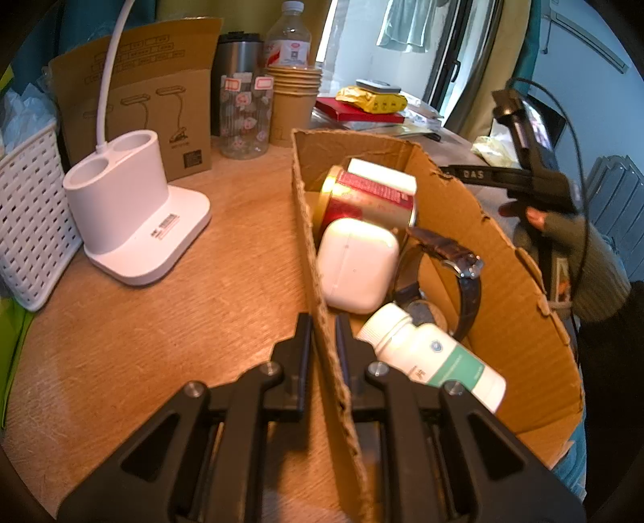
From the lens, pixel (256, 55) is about 252 mm away.
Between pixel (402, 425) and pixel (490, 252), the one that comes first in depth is pixel (402, 425).
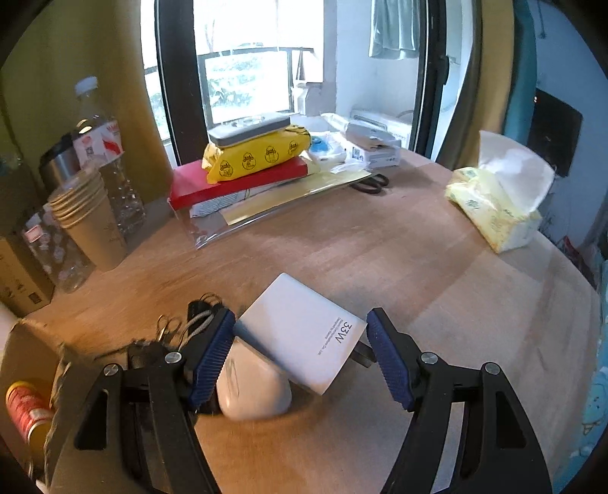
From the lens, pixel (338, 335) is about 107 mm away.
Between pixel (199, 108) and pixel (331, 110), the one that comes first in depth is pixel (199, 108).
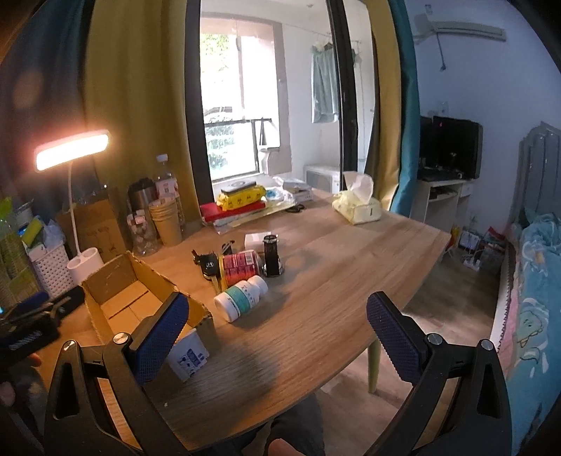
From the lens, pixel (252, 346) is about 247 mm away.
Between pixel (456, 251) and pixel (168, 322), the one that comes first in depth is pixel (168, 322).
